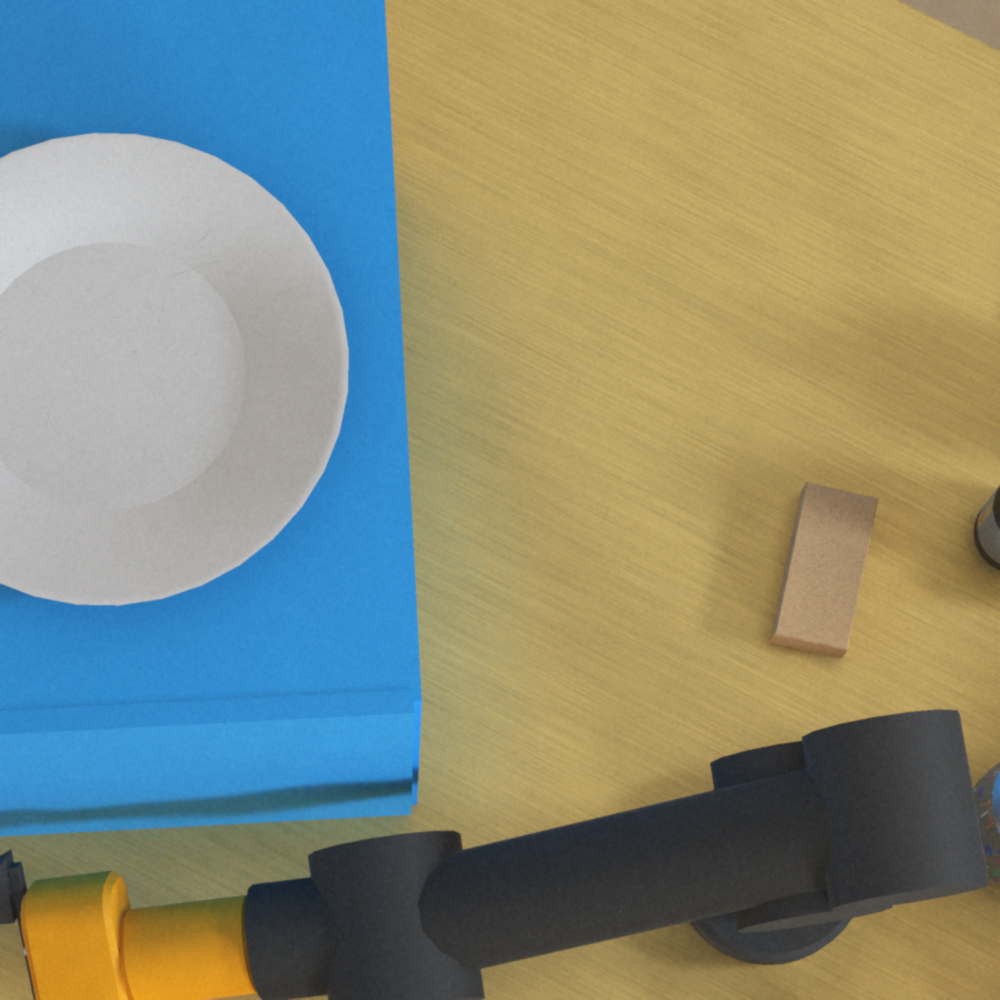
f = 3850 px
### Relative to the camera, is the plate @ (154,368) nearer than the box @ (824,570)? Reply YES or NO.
YES

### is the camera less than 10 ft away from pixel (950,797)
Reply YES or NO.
YES

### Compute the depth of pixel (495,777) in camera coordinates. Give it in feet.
6.8 ft

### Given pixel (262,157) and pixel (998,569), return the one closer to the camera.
Pixel (262,157)

